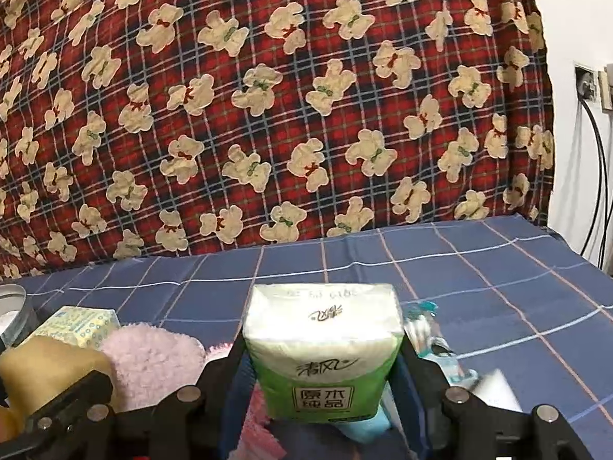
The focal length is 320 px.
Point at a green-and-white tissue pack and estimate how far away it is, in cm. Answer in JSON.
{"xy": [323, 346], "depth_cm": 9.0}
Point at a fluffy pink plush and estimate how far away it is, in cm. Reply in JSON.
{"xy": [154, 360], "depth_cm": 15.0}
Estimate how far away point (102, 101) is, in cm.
35.8
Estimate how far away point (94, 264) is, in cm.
48.0
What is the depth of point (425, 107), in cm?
41.9
